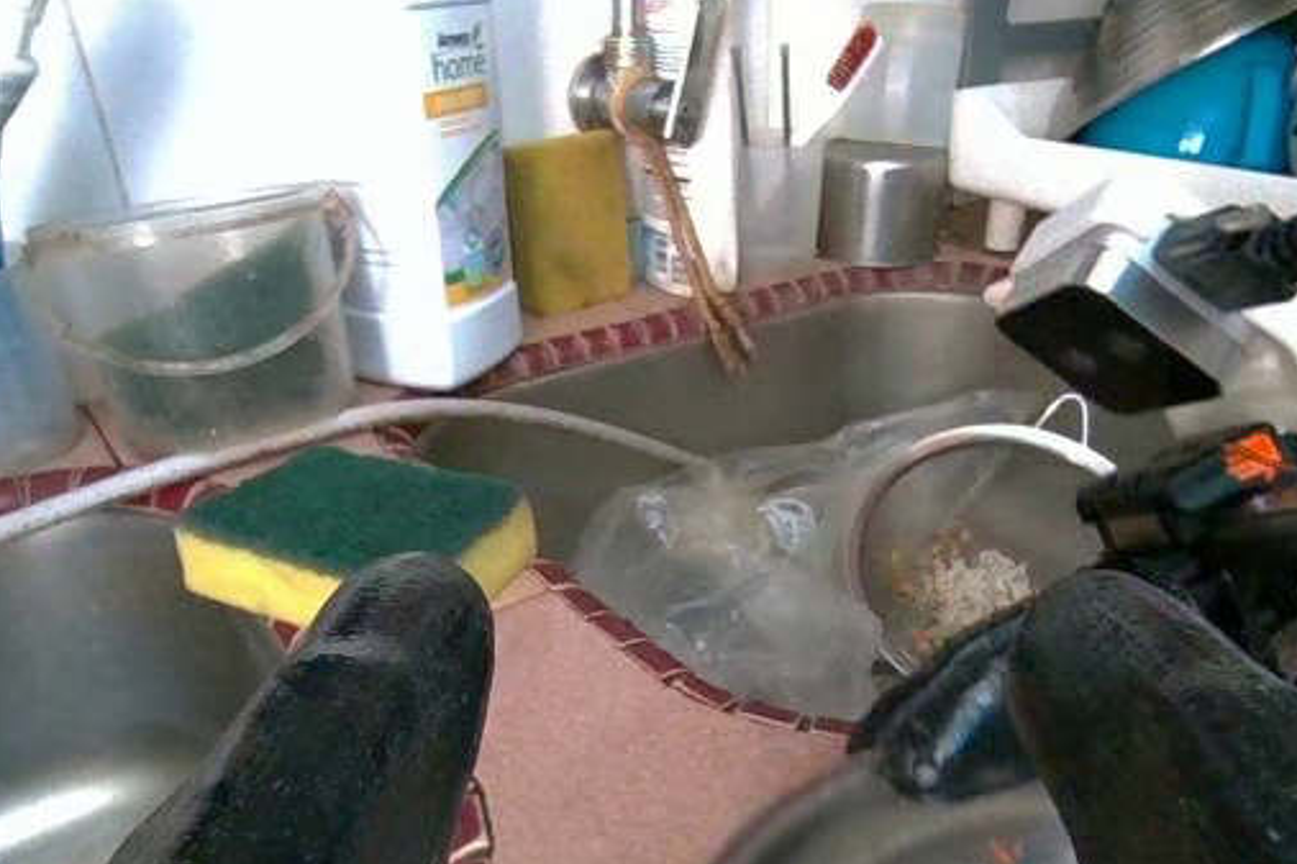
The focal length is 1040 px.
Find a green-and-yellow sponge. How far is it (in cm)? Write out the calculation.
Pixel: (270, 547)
Endpoints: (179, 558), (523, 502)
Size in pixels = √((523 − 179)² + (558 − 502)²) = 349 px
Real size ≈ 11.0 cm
Depth = focal length × real size ÷ size in pixels = 1040 × 11.0 ÷ 349 = 32.8 cm
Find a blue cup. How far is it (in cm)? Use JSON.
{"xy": [1216, 111], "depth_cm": 59.5}
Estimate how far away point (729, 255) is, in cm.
58.4
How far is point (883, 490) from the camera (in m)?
0.559
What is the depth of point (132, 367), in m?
0.379
